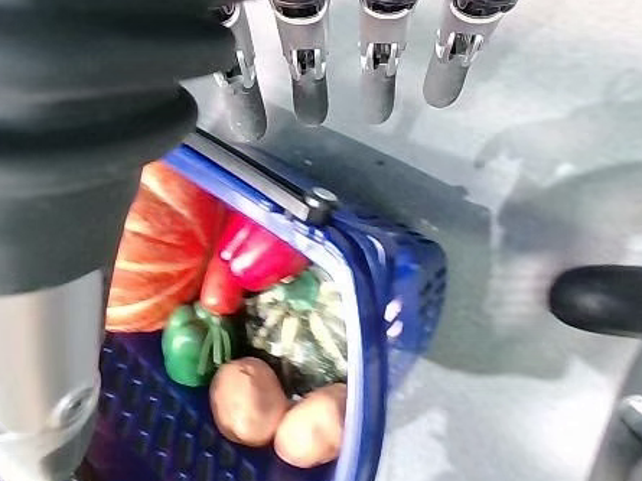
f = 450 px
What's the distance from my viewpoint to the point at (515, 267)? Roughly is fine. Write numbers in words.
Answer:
fifty-five centimetres
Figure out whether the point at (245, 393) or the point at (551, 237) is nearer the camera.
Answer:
the point at (245, 393)
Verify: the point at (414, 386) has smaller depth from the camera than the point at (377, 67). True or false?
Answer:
false
